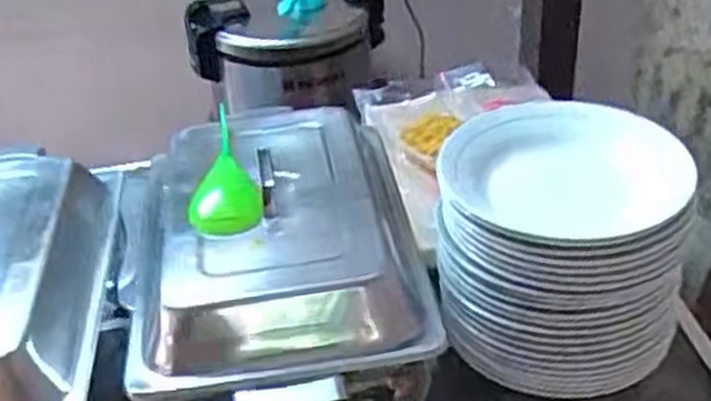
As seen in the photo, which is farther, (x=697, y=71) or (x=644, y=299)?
(x=697, y=71)

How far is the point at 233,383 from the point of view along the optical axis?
658mm

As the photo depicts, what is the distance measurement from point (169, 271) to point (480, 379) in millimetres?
342

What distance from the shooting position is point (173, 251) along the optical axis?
2.373 ft

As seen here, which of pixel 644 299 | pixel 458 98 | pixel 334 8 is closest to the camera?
pixel 644 299

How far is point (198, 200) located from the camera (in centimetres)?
81.4

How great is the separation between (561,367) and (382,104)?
0.647 m

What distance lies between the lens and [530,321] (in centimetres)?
78.3

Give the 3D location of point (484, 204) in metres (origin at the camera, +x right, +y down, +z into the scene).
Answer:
(0.133, 0.005, 0.878)

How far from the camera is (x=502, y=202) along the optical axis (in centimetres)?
87.4

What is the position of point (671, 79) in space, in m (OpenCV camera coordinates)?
(0.856, -0.328, 2.324)

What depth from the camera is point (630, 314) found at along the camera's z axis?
768 millimetres

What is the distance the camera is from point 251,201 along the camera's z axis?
2.624ft

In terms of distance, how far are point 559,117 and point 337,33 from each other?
3.169ft

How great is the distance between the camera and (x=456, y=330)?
2.714ft

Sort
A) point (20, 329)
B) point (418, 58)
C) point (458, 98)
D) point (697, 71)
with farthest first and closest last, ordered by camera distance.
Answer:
point (418, 58) > point (697, 71) > point (458, 98) > point (20, 329)

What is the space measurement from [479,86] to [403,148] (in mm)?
192

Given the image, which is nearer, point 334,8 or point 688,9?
point 334,8

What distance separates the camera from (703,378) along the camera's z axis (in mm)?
851

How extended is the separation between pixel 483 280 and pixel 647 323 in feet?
0.495

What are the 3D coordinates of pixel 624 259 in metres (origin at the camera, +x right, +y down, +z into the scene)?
(0.231, 0.050, 0.734)

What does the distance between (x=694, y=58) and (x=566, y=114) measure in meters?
1.467

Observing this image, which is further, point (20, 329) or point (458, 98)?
point (458, 98)
